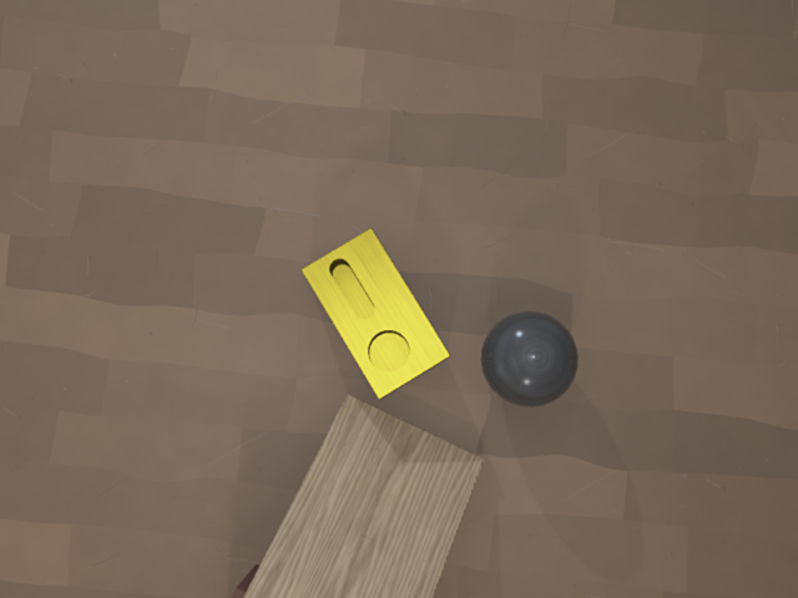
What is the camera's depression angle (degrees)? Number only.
83
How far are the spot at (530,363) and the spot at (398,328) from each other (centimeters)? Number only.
7.8
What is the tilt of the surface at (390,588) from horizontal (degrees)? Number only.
28
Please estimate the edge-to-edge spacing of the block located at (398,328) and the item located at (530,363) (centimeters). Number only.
1.9
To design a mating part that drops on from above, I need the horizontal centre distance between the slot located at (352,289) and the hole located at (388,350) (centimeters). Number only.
4.2
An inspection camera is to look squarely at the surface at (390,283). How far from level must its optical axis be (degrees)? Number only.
90
